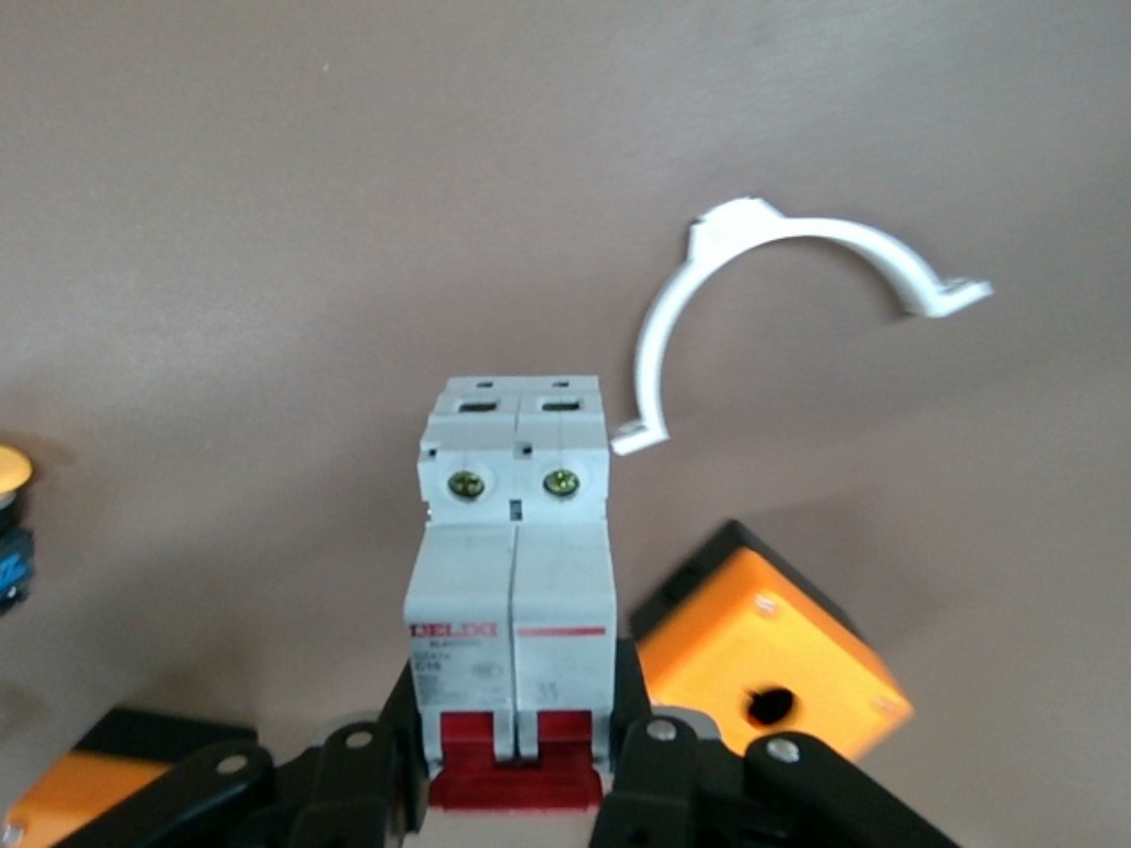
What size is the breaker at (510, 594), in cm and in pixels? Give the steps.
Actual size: about 8.7 cm
Edges: (510, 377), (510, 804)
Apparent size = 804 - 377 = 427 px
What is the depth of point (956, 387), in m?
0.28
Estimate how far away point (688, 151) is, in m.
0.26
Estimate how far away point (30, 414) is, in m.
0.30
